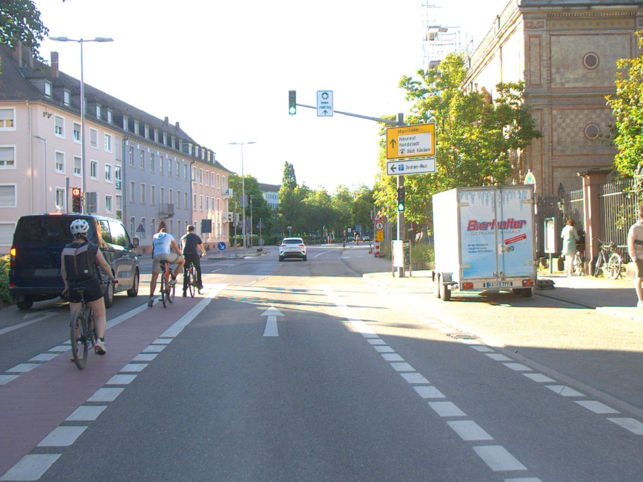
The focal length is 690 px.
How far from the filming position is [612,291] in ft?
55.8

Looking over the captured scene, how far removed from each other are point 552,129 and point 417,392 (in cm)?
2196

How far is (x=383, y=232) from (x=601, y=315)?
105 feet

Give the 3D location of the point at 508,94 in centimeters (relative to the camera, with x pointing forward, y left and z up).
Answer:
(2651, -723, 537)

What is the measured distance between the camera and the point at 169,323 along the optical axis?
12.7 metres

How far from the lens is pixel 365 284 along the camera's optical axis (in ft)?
79.6

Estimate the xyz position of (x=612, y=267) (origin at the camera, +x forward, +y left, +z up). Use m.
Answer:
(19.54, -8.28, -0.72)

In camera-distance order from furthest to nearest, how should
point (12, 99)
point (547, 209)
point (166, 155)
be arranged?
point (166, 155), point (12, 99), point (547, 209)

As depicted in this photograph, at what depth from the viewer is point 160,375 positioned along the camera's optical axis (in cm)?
788

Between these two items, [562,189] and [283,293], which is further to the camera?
[562,189]

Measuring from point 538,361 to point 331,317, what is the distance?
5583mm

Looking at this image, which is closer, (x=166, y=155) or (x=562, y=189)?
(x=562, y=189)

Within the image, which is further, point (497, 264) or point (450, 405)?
point (497, 264)

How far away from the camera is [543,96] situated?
26.6 metres

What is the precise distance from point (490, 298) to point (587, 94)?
44.1 feet

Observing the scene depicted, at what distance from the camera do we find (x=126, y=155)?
67780mm

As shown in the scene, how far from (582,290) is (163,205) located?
6633 centimetres

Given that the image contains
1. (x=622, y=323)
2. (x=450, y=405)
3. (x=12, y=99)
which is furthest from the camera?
(x=12, y=99)

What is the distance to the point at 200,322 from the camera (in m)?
13.1

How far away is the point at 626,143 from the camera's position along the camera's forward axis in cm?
2045

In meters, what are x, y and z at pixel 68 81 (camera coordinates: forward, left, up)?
(67.83, 24.77, 14.91)

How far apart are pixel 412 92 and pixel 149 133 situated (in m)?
53.2

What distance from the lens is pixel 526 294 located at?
15.8 meters
